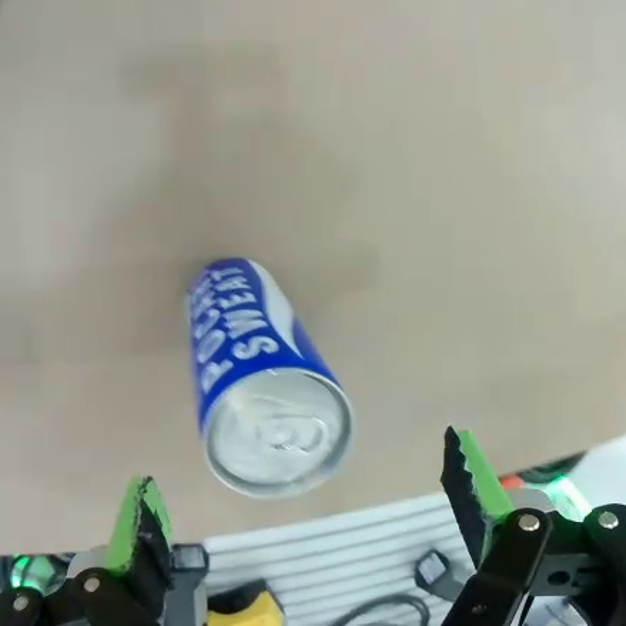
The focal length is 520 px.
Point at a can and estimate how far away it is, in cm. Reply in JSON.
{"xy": [263, 384], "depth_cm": 16.0}
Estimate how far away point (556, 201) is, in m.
0.320
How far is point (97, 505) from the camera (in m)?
0.309
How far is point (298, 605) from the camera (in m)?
0.604
